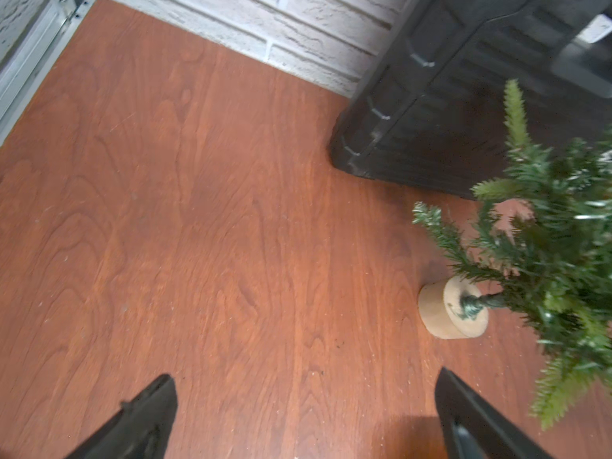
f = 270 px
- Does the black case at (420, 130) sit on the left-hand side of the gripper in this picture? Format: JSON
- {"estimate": false}
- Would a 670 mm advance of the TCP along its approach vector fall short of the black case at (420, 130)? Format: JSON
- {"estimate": false}
